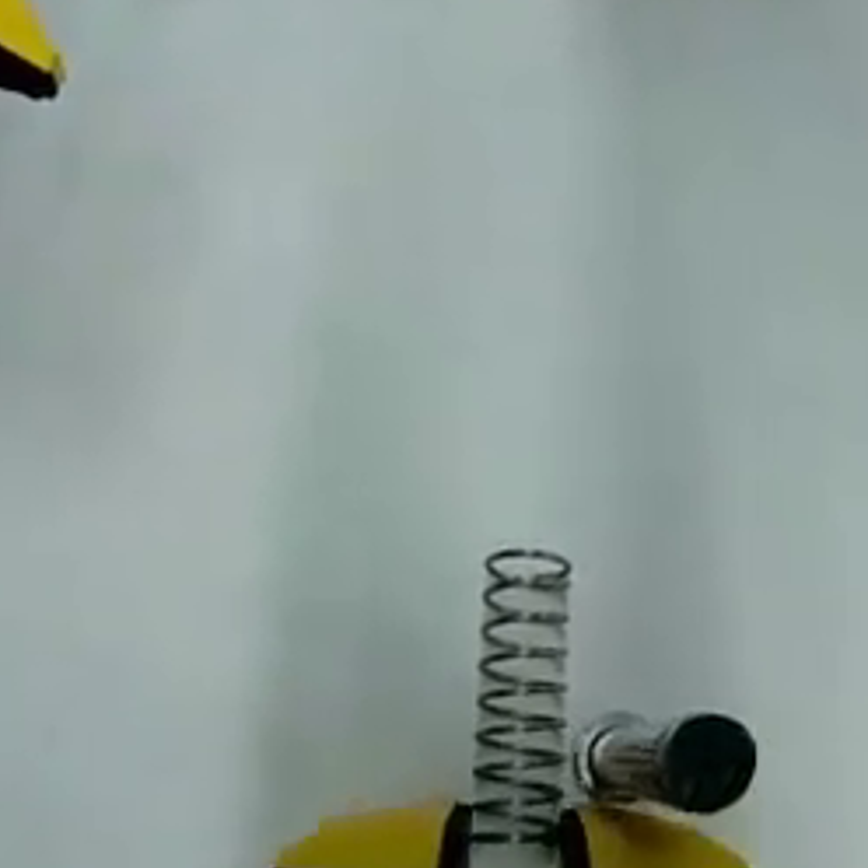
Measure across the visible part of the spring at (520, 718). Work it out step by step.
Real size ≈ 5.5 cm
Edges: (518, 841), (523, 550)
Apparent size = √((523 - 518)² + (841 - 550)²) = 291 px
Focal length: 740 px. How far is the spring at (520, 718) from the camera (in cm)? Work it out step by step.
Depth = focal length · real size / apparent size = 740 · 5.5 / 291 = 14.0 cm
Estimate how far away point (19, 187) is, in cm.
18.0
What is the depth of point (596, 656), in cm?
13.7
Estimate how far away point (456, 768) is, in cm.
12.9
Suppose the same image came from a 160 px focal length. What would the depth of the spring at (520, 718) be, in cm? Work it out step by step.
Depth = focal length · real size / apparent size = 160 · 5.5 / 291 = 3.0 cm
